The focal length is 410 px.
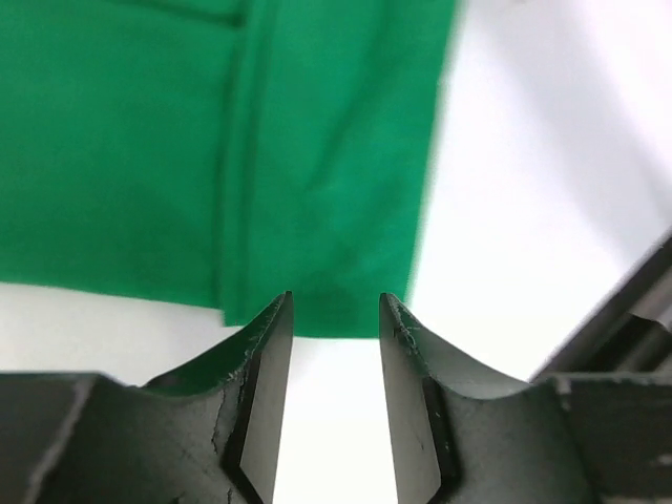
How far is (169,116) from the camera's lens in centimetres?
15.8

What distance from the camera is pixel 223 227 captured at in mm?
169

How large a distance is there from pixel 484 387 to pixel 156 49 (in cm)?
16.0

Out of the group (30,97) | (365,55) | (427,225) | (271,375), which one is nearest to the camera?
(271,375)

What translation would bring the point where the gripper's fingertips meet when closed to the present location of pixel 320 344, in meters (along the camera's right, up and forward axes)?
(-0.007, -0.025, 0.047)

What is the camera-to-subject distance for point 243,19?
16.1 cm

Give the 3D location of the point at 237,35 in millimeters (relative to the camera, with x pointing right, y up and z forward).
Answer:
(-40, 87, 161)

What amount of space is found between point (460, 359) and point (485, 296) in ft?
0.46

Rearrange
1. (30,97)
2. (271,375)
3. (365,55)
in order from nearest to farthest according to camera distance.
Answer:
(271,375) → (30,97) → (365,55)

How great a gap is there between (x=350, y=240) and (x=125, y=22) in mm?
118

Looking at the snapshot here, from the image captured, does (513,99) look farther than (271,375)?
Yes

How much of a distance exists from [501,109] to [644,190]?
0.350ft

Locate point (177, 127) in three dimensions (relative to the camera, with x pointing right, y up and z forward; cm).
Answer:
(-6.3, 5.0, 15.9)

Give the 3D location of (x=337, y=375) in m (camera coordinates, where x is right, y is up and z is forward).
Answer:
(-0.001, -0.059, 0.201)

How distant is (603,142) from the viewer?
0.731 ft

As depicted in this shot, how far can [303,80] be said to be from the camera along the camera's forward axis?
17.0 cm

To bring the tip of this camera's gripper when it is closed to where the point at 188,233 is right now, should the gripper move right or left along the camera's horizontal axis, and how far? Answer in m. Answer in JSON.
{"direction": "left", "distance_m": 0.060}

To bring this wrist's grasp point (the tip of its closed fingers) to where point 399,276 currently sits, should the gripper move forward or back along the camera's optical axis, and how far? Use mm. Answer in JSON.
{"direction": "forward", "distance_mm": 33}

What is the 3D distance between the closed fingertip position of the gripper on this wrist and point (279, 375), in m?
0.04

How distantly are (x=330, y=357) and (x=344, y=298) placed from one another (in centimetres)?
3.6

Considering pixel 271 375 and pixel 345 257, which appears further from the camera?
pixel 345 257

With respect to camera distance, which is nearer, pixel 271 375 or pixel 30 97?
pixel 271 375

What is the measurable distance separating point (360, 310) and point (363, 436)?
0.07 metres

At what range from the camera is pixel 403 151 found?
18.2cm

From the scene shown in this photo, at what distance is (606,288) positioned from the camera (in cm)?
23.9

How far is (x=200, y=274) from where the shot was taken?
170 mm

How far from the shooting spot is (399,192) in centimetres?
18.1
